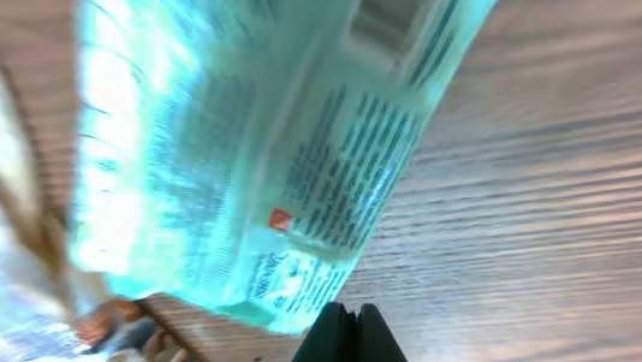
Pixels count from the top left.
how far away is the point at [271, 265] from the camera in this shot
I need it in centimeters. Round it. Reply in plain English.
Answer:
Measured from the camera, the point at [271, 265] is 11 centimeters away.
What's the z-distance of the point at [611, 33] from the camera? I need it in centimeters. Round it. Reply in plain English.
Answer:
From the lens, the point at [611, 33] is about 9 centimeters away.
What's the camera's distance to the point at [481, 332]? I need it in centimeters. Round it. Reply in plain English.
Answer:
The depth of the point at [481, 332] is 14 centimeters.
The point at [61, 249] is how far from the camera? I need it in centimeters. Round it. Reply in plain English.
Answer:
The point at [61, 249] appears at a camera distance of 14 centimeters.
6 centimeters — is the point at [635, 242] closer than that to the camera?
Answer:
Nope
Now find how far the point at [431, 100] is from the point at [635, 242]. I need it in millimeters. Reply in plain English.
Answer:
Taking depth into account, the point at [635, 242] and the point at [431, 100] are 88 millimeters apart.
